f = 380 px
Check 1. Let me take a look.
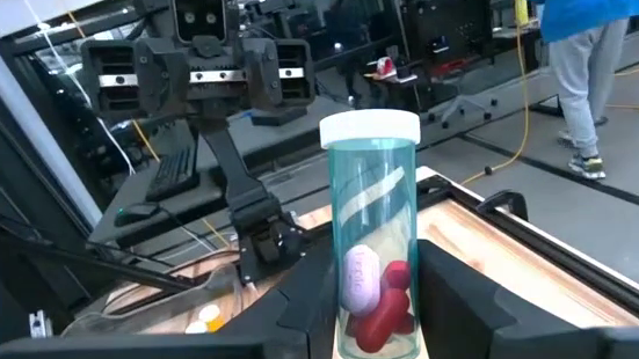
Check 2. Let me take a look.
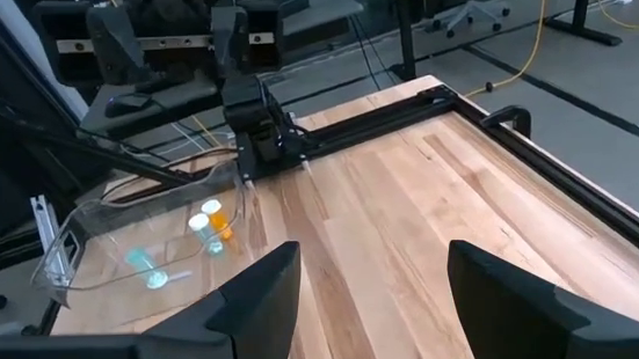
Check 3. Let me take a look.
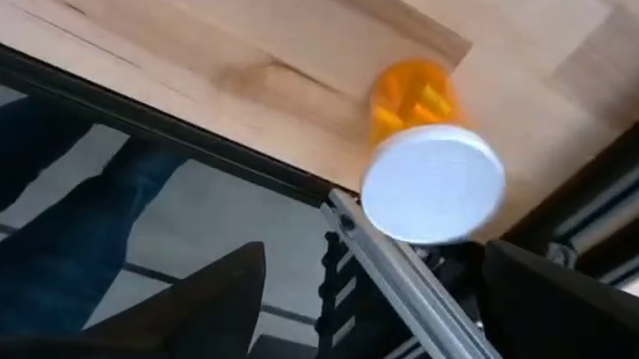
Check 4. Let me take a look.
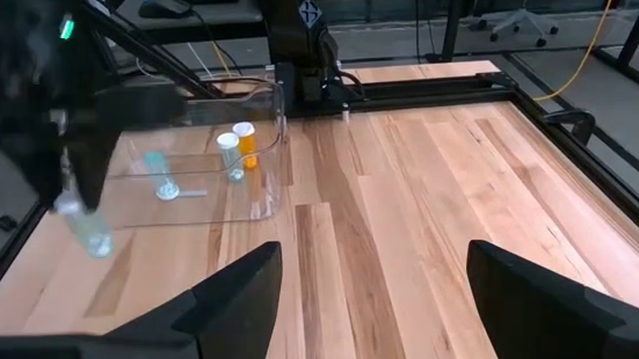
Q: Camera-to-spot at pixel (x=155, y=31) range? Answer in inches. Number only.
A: 35.0
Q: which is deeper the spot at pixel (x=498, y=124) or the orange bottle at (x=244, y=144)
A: spot at pixel (x=498, y=124)
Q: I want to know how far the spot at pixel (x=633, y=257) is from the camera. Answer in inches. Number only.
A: 15.4
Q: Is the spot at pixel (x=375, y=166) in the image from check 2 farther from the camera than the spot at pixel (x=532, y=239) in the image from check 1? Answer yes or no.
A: Yes.
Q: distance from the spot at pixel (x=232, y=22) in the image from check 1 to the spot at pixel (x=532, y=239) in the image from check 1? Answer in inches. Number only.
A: 19.7
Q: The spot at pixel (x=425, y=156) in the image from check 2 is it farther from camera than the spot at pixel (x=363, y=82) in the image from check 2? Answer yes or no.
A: No.
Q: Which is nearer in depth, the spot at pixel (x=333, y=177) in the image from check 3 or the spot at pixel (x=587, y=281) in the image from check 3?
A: spot at pixel (x=587, y=281) in the image from check 3
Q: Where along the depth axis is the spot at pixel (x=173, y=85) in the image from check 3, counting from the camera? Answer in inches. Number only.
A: 6.9
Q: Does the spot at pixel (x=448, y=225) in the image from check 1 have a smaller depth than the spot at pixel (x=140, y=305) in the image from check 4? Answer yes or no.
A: No.
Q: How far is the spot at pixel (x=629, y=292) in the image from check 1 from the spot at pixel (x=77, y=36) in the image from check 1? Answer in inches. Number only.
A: 155.5
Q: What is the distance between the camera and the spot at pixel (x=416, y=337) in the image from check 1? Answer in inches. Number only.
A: 3.5
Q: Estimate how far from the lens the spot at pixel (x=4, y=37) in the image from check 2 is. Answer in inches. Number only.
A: 106.5
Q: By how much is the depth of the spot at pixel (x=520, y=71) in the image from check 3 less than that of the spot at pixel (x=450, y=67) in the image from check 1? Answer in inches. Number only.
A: 84.5
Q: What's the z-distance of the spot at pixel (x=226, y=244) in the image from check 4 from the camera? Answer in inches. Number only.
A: 17.3
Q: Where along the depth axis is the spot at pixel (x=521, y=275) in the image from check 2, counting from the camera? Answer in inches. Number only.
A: 3.1
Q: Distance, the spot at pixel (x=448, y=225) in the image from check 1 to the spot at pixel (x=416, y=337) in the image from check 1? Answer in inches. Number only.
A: 24.1
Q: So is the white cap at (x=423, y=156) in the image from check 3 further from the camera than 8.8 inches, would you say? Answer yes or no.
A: No.
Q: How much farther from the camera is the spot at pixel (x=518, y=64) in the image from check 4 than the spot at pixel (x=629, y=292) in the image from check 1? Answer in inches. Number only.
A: 99.5
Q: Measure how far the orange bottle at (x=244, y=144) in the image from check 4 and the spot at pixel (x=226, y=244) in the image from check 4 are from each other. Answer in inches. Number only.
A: 5.8
